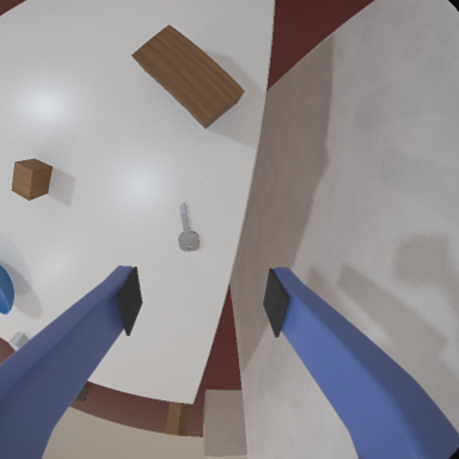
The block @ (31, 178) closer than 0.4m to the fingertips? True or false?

True.

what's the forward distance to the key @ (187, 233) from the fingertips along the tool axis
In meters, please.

Still 0.103m.

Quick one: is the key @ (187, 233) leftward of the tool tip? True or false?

True.

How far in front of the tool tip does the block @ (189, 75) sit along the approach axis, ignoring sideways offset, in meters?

0.057m from the fingertips.

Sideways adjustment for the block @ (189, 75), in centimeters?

It comes to 1.0cm to the left.

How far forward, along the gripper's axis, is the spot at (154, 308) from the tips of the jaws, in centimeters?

11.3cm or so.

